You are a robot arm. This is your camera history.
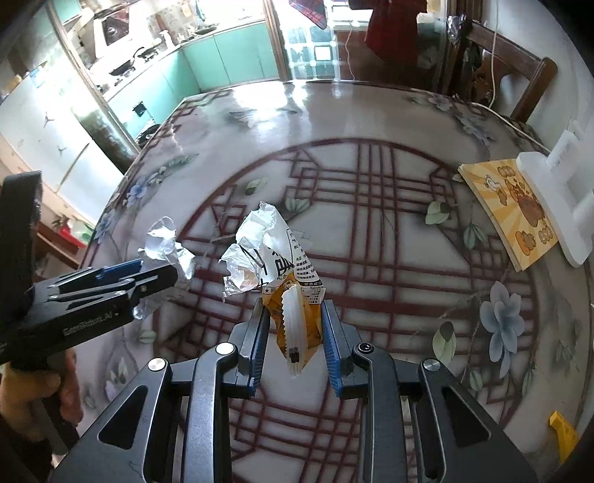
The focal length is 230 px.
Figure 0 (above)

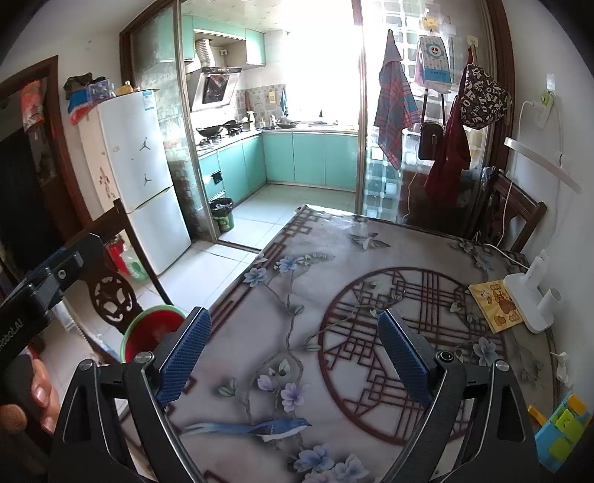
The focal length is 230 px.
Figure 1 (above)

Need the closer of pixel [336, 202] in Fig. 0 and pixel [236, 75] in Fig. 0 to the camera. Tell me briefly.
pixel [336, 202] in Fig. 0
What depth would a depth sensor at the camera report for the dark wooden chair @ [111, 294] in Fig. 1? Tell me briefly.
It's 56 centimetres away.
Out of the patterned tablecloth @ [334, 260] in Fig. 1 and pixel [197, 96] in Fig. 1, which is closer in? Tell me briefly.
The nearer one is the patterned tablecloth @ [334, 260] in Fig. 1.
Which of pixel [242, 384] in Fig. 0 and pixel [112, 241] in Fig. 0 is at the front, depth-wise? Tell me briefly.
Closer: pixel [242, 384] in Fig. 0
